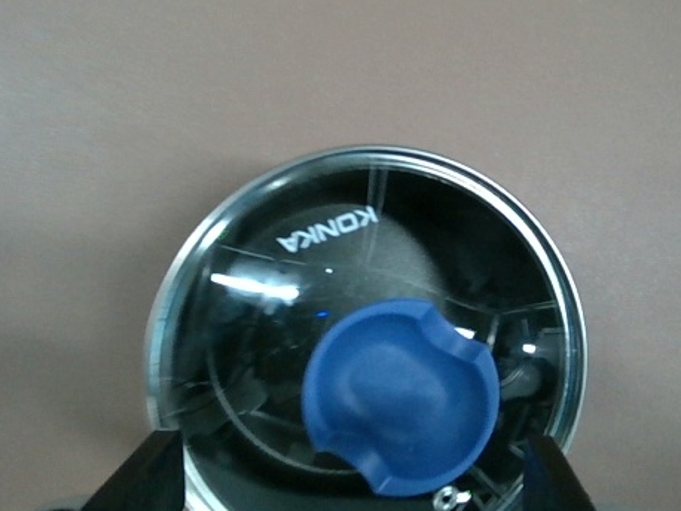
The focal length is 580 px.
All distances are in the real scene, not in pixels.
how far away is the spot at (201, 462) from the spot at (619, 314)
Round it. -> 24 cm
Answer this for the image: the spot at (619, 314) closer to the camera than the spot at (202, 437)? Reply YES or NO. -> NO
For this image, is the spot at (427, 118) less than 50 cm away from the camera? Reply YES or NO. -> YES
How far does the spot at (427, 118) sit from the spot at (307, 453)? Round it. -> 18 cm
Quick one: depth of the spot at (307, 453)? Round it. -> 26 cm
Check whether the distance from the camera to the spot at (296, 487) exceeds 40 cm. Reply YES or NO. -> NO
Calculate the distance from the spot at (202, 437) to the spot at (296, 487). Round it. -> 5 cm
